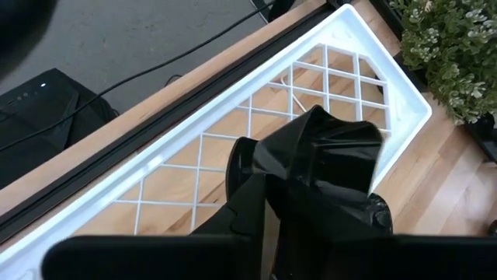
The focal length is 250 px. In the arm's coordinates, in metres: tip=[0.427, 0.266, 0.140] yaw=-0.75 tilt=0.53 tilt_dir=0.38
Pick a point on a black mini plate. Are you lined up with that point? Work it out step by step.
Black mini plate: at (326, 155)
Going straight down, the gripper lands at: (216, 178)
Gap right in the picture: about 0.026 m
Gap up in the picture: about 0.013 m
Picture right, in the arm's axes = (cos(yaw), sin(yaw)) = (cos(-0.75), sin(-0.75)) = (0.732, -0.682)
Picture up, in the arm's axes = (-sin(yaw), cos(yaw)) = (0.682, 0.732)
Move = gap right * picture right + gap up * picture up = 0.026 * (0.732, -0.682) + 0.013 * (0.682, 0.732) = (0.028, -0.008) m
New position = tip + move = (0.427, 0.266) + (0.028, -0.008) = (0.455, 0.258) m
Distance to move = sqrt(0.028^2 + (-0.008)^2) = 0.029 m
Lined up (within 0.02 m)? 0.029 >= 0.02, so no
